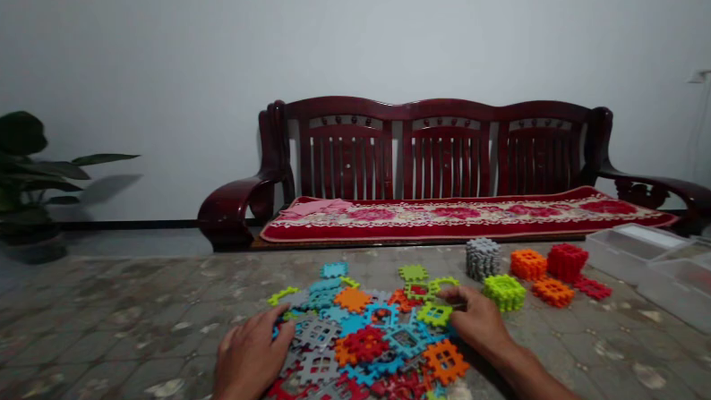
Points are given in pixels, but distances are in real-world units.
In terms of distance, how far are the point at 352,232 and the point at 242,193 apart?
1.305ft

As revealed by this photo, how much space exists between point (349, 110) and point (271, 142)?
16.28 inches

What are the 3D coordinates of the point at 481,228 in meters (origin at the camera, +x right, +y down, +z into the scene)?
(0.449, 0.135, 0.958)

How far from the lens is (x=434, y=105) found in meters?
1.324

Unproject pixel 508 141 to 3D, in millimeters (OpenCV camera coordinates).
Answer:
(798, -407, 1345)

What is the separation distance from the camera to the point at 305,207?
4.371ft

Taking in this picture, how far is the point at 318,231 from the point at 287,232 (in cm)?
10.4

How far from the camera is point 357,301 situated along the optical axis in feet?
1.568

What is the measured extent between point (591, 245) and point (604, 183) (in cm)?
109.6

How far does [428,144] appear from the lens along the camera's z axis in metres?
1.379

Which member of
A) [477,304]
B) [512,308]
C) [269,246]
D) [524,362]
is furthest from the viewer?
[269,246]

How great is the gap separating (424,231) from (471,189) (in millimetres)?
645

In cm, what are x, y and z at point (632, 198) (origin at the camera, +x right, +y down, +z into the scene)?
(131.3, -0.4, 114.9)

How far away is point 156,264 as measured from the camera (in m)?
0.694

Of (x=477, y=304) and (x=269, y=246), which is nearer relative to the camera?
(x=477, y=304)

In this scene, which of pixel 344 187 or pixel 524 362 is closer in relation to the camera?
pixel 524 362

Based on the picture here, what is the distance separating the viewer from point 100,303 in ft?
1.889

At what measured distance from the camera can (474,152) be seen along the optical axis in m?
1.369

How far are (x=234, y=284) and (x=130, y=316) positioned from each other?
0.148 m

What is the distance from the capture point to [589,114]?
49.41 inches

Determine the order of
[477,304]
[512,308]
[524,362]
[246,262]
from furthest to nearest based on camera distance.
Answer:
[246,262] > [512,308] > [477,304] > [524,362]

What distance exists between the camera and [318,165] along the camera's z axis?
4.644 ft
